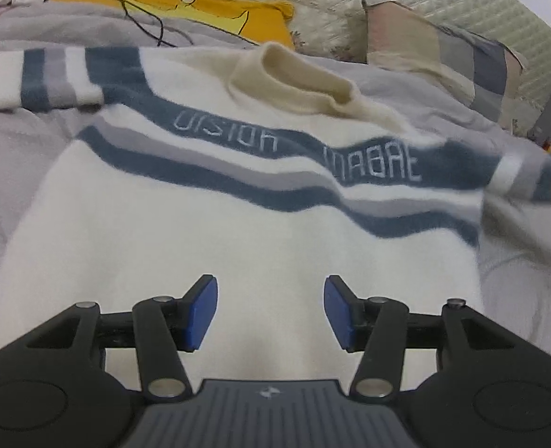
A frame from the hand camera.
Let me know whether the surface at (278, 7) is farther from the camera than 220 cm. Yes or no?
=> no
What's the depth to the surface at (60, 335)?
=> Its depth is about 7.9 cm.
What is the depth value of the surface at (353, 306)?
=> 11.0 cm or so.
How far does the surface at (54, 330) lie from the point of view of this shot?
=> 7.8 cm from the camera.
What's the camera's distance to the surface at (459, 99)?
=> It's roughly 99.7 cm from the lens.
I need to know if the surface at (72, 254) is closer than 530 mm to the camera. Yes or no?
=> yes
